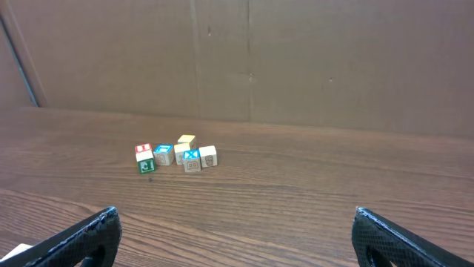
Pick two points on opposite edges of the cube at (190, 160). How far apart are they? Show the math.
Actual size ≈ 4.0 cm
Opposite edges: (190, 150), (192, 171)
Size in the image = sqrt((192 - 190)^2 + (171 - 150)^2) = 21 px
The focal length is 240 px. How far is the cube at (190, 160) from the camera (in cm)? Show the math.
Distance = focal length * actual size / size in the image = 240 * 4.0 / 21 = 45.7 cm
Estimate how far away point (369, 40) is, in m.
0.496
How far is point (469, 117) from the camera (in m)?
0.502
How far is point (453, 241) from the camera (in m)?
0.293
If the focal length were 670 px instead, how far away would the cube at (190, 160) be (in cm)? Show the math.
Distance = focal length * actual size / size in the image = 670 * 4.0 / 21 = 127.6 cm
